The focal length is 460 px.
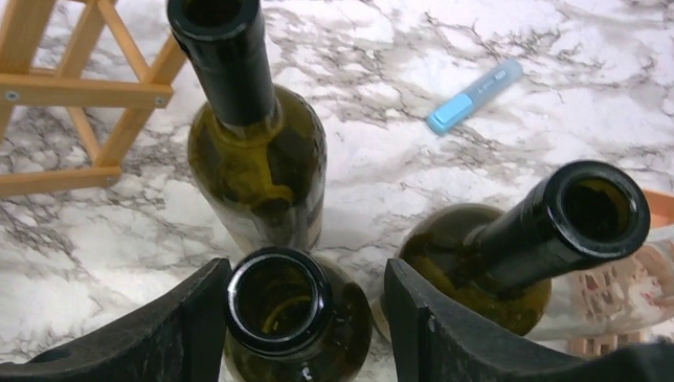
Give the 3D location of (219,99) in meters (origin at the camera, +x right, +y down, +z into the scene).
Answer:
(-0.045, -0.035, 0.174)

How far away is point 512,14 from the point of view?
0.515 m

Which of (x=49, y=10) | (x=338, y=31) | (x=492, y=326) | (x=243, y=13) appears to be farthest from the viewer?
(x=338, y=31)

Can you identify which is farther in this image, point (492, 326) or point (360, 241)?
point (360, 241)

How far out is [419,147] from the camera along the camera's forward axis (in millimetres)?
453

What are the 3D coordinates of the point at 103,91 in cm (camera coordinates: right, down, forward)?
(-16.7, -7.1, 32.2)

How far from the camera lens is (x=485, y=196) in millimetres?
438

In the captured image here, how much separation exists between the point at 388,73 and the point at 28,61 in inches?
12.64

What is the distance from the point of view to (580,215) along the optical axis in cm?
12.8

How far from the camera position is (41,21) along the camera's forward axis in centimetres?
26.1

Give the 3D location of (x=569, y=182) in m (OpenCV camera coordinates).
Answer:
(0.065, -0.002, 0.128)

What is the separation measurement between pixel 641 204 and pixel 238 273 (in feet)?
0.362

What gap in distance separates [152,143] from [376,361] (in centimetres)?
29.3

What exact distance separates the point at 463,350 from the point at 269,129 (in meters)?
0.151

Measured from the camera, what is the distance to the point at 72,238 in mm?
406

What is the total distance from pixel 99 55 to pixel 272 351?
1.527 feet

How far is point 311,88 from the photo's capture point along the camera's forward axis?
1.545ft

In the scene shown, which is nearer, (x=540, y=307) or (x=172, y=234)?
(x=540, y=307)

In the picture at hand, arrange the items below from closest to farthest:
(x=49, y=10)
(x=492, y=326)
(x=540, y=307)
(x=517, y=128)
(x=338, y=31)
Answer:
(x=492, y=326) < (x=540, y=307) < (x=49, y=10) < (x=517, y=128) < (x=338, y=31)

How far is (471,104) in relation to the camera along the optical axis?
1.490ft

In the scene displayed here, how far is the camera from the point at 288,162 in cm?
22.1

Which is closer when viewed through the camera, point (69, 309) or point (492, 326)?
point (492, 326)

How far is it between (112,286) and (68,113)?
175 millimetres
